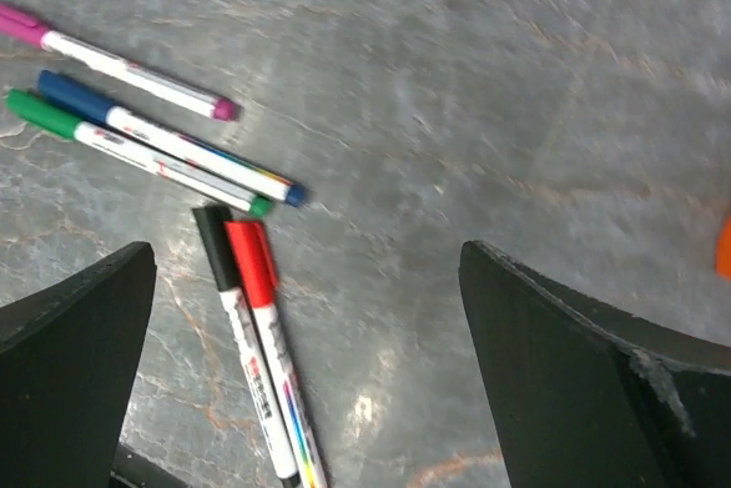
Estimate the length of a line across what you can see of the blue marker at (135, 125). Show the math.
True size: about 14.1 cm
Opposite edges: (37, 79), (302, 203)
Size in pixels = sqrt((302 - 37)^2 + (203 - 79)^2) = 293 px
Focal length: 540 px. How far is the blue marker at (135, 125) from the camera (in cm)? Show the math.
Depth = focal length * true size / size in pixels = 540 * 14.1 / 293 = 26.0 cm
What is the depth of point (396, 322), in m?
0.245
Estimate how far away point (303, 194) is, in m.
0.243
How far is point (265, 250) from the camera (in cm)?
24.9
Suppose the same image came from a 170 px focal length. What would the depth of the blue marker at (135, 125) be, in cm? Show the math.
Depth = focal length * true size / size in pixels = 170 * 14.1 / 293 = 8.2 cm
